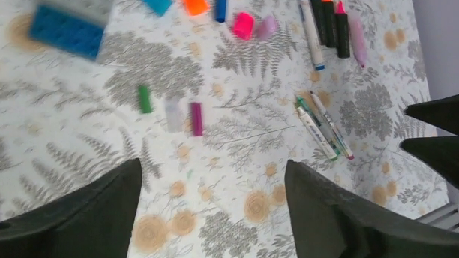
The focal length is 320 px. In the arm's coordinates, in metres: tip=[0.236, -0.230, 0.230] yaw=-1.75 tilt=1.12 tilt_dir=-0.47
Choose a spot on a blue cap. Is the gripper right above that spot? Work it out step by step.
Blue cap: at (220, 1)
Going straight down, the gripper lands at: (110, 175)
Offset right in the image ≈ 0.120 m
Offset up in the image ≈ 0.227 m
Image right, in the arm's axes = (cos(yaw), sin(yaw)) = (cos(-1.75), sin(-1.75)) = (-0.178, -0.984)
Image up, in the arm's axes = (-sin(yaw), cos(yaw)) = (0.984, -0.178)
Move = offset right * image right + offset up * image up = 0.120 * (-0.178, -0.984) + 0.227 * (0.984, -0.178) = (0.202, -0.158) m
New position = tip + move = (0.236, -0.230) + (0.202, -0.158) = (0.438, -0.388) m
Distance to move = sqrt(0.202^2 + (-0.158)^2) = 0.256 m
Lined up (within 0.02 m)? 0.256 >= 0.02, so no
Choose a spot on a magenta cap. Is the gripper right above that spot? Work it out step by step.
Magenta cap: at (244, 23)
Going straight down, the gripper lands at: (110, 175)
Offset right in the image ≈ 0.158 m
Offset up in the image ≈ 0.205 m
Image right, in the arm's axes = (cos(yaw), sin(yaw)) = (cos(-1.75), sin(-1.75)) = (-0.178, -0.984)
Image up, in the arm's axes = (-sin(yaw), cos(yaw)) = (0.984, -0.178)
Move = offset right * image right + offset up * image up = 0.158 * (-0.178, -0.984) + 0.205 * (0.984, -0.178) = (0.174, -0.192) m
New position = tip + move = (0.236, -0.230) + (0.174, -0.192) = (0.410, -0.422) m
Distance to move = sqrt(0.174^2 + (-0.192)^2) = 0.259 m
Lined up (within 0.02 m)? 0.259 >= 0.02, so no
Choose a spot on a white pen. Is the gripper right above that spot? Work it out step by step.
White pen: at (306, 9)
Going straight down, the gripper lands at: (110, 175)
Offset right in the image ≈ 0.274 m
Offset up in the image ≈ 0.260 m
Image right, in the arm's axes = (cos(yaw), sin(yaw)) = (cos(-1.75), sin(-1.75)) = (-0.178, -0.984)
Image up, in the arm's axes = (-sin(yaw), cos(yaw)) = (0.984, -0.178)
Move = offset right * image right + offset up * image up = 0.274 * (-0.178, -0.984) + 0.260 * (0.984, -0.178) = (0.207, -0.316) m
New position = tip + move = (0.236, -0.230) + (0.207, -0.316) = (0.443, -0.546) m
Distance to move = sqrt(0.207^2 + (-0.316)^2) = 0.378 m
Lined up (within 0.02 m)? 0.378 >= 0.02, so no
